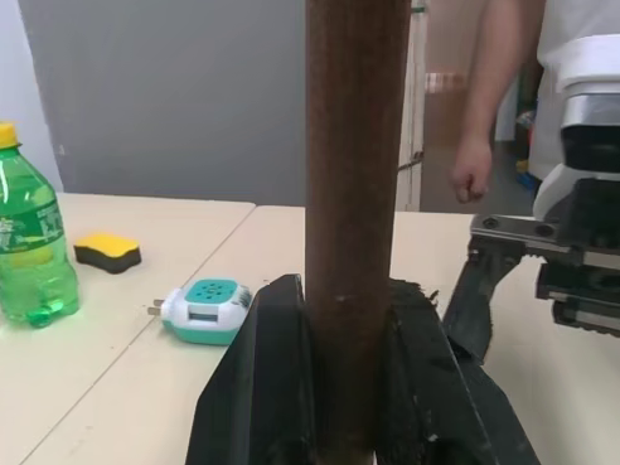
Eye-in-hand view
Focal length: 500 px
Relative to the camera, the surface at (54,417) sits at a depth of 30.0 centimeters.
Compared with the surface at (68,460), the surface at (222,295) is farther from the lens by 8.8 centimeters.
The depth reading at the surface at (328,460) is 8.2 centimeters.
